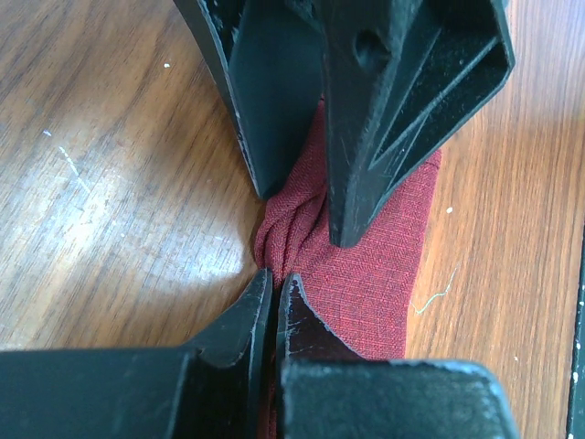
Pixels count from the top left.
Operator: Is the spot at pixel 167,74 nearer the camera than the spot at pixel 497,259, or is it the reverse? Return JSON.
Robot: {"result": "spot at pixel 167,74"}
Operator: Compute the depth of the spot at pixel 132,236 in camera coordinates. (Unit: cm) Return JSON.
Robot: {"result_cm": 13.1}
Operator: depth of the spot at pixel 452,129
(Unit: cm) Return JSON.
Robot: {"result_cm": 11.6}
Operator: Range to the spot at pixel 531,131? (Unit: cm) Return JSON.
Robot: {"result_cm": 28.3}
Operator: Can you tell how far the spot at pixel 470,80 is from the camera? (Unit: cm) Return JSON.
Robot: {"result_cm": 11.1}
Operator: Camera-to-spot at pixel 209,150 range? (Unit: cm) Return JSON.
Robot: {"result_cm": 15.0}
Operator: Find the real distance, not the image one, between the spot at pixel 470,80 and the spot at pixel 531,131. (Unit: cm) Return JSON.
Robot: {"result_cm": 21.9}
